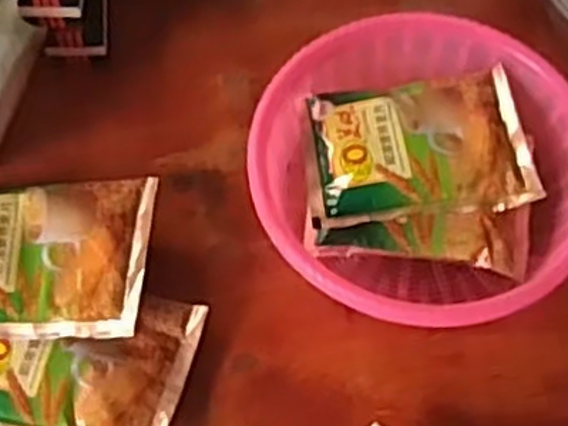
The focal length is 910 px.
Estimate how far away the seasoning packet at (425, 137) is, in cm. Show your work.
Endpoints: (307, 180), (529, 142)
Actual span ≈ 11.4 cm
Span in the image = √((529 − 307)² + (180 − 142)²) = 225 px
Depth = focal length × actual span / span in the image = 910 × 11.4 / 225 = 46.1 cm
